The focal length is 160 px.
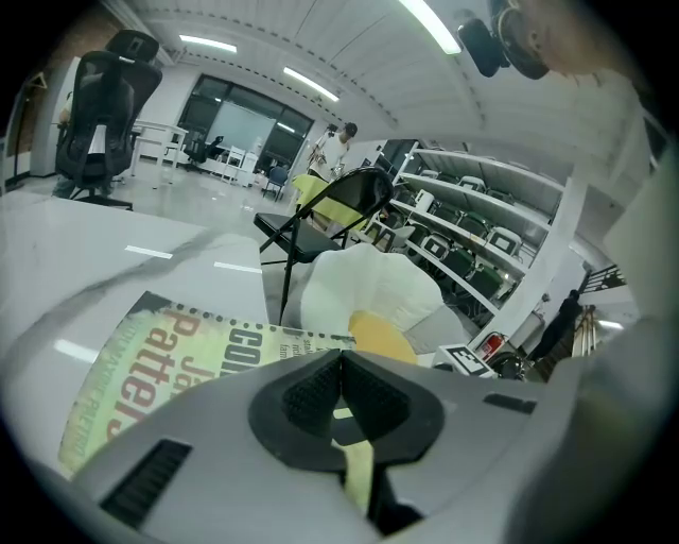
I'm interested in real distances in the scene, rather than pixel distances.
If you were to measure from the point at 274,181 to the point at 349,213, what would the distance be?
8.632ft

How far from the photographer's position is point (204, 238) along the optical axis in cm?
29.5

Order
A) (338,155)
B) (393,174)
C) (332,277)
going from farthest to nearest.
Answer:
1. (393,174)
2. (338,155)
3. (332,277)

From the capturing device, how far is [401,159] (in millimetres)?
5619

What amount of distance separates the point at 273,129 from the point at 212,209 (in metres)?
3.480

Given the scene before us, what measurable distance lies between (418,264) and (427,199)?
3.394 ft

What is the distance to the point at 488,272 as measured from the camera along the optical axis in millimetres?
1160

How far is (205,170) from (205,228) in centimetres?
486.1

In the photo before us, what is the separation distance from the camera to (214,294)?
7.98 inches

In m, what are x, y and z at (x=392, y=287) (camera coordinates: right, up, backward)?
(0.279, -0.076, -0.824)

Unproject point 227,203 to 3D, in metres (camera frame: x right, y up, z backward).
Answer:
(-1.689, 1.053, -2.037)

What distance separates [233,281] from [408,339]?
81.8 cm

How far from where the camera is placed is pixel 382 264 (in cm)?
83.4

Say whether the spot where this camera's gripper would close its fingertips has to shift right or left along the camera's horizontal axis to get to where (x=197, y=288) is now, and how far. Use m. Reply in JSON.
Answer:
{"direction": "left", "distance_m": 0.218}

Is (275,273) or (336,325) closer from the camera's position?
(336,325)

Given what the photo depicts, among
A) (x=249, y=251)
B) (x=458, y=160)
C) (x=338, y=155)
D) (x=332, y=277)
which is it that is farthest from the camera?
(x=338, y=155)

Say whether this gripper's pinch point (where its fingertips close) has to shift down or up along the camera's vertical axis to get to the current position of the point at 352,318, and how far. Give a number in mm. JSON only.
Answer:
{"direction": "down", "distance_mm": 138}

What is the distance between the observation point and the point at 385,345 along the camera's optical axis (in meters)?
0.625

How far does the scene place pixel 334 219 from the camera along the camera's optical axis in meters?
2.029

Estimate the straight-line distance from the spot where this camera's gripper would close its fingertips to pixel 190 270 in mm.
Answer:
277

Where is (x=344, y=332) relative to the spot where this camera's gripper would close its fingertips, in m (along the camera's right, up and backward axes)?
(0.009, -0.144, -0.408)

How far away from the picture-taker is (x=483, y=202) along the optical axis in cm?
125.7

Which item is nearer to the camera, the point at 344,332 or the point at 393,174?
the point at 344,332

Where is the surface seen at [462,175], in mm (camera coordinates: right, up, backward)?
(1719, 1363, -1725)

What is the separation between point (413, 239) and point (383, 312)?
1476 mm

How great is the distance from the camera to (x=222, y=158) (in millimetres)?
3116
